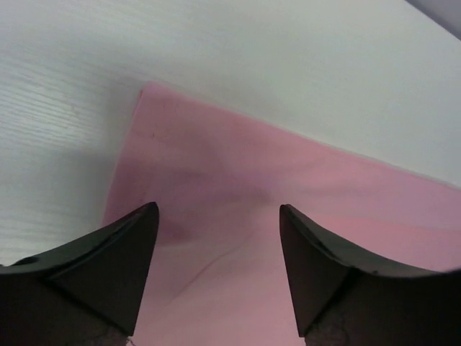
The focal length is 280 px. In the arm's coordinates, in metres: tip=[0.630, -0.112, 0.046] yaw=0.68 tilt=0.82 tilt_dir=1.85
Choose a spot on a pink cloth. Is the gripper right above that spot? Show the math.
Pink cloth: pixel (218, 169)
Spot straight below the gripper: (205, 199)
Gap right in the image ≈ 0.008 m
Gap up in the image ≈ 0.018 m
Image right, in the arm's axes = (cos(yaw), sin(yaw)) = (cos(0.68), sin(0.68)) = (0.778, 0.629)
Image up, in the arm's axes = (-sin(yaw), cos(yaw)) = (-0.629, 0.778)
Move = gap right × image right + gap up × image up = 0.008 × (0.778, 0.629) + 0.018 × (-0.629, 0.778) = (-0.005, 0.019) m
Target = tip + move = (0.630, -0.112) + (-0.005, 0.019) = (0.625, -0.093) m
Length of the move = √((-0.005)² + 0.019²) = 0.01965 m
Lined up (within 0.02 m)? 0.01965 < 0.02, so yes
